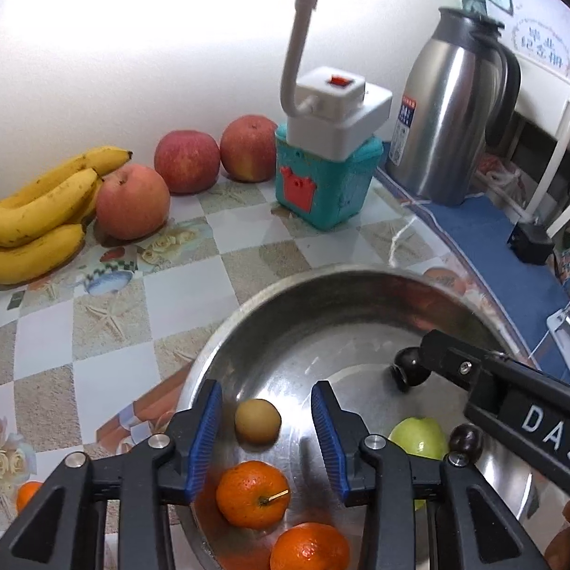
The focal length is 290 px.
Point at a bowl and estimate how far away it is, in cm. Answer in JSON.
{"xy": [306, 291], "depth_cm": 18.2}
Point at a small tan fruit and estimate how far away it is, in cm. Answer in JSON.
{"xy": [257, 421], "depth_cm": 14.5}
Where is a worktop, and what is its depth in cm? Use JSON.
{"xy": [39, 328], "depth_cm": 19.0}
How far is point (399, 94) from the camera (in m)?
0.335
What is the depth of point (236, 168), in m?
0.286
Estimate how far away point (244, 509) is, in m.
0.112
